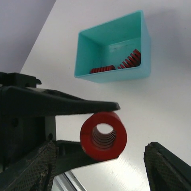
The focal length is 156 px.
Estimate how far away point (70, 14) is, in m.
0.483
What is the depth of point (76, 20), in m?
0.461
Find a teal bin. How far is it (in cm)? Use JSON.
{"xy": [145, 44], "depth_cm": 27.3}
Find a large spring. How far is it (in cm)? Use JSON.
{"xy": [103, 136], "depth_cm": 11.7}
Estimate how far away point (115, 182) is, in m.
0.302
